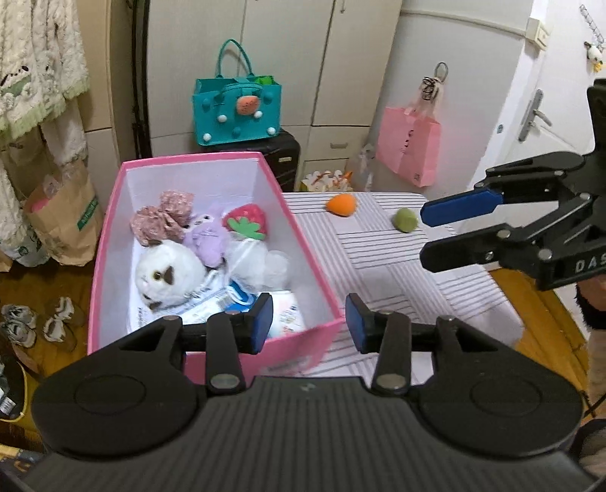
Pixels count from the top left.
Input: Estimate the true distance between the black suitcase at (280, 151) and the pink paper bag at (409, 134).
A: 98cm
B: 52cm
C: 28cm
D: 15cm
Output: B
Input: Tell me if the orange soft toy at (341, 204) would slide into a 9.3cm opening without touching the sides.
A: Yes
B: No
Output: A
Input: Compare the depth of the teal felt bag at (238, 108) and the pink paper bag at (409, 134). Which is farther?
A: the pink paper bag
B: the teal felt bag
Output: A
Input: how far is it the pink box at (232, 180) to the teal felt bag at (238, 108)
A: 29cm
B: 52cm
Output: B
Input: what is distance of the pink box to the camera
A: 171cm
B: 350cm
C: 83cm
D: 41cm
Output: D
